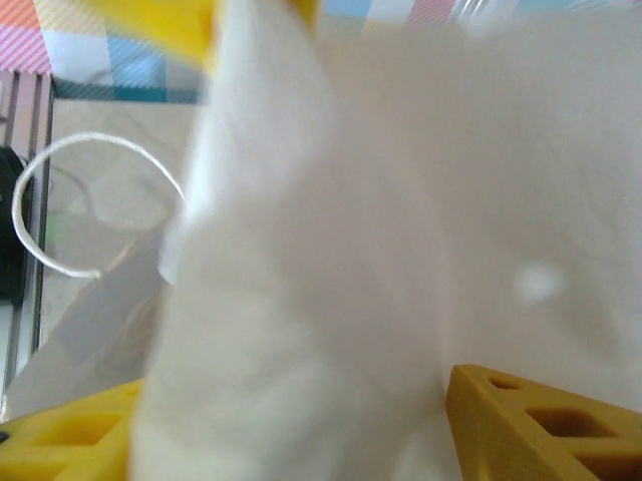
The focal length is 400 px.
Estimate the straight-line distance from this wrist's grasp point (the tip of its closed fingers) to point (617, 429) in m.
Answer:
0.056

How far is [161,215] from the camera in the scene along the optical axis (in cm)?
54.3

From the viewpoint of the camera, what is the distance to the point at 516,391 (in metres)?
0.075

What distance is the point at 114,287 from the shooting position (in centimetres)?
21.1

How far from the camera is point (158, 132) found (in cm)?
63.3

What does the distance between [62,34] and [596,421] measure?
0.769 metres

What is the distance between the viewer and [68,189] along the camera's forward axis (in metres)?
0.526

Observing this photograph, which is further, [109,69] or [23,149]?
[109,69]

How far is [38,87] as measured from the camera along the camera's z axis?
61.6cm

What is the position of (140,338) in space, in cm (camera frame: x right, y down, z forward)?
(-12.0, 6.6, 26.9)

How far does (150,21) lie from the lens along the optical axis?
0.060m

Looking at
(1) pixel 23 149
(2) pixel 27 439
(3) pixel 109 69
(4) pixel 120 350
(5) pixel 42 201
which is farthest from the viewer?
(3) pixel 109 69

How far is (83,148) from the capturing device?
574 mm

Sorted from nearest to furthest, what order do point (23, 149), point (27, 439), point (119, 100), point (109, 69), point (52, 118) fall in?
point (27, 439), point (23, 149), point (52, 118), point (109, 69), point (119, 100)

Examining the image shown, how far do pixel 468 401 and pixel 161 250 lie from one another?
20.1 centimetres

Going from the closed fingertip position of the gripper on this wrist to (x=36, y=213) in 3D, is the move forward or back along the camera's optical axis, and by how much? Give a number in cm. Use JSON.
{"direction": "forward", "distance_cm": 40.0}

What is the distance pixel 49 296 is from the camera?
0.441 meters

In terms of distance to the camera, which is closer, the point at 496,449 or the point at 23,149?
the point at 496,449

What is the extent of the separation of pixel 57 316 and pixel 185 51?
46.5 centimetres

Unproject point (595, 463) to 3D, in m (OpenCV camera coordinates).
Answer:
(0.041, 0.033, 0.058)

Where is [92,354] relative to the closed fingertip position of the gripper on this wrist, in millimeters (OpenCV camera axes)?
(-127, 28, 126)

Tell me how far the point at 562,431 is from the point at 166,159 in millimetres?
621

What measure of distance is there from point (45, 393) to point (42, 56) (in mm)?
645

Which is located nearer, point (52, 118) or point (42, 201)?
point (42, 201)

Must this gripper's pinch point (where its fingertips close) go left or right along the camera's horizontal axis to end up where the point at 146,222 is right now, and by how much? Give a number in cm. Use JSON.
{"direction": "left", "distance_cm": 23.0}

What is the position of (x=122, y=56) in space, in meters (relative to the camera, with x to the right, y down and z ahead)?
(-0.322, -0.309, 0.650)

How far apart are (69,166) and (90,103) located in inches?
5.70
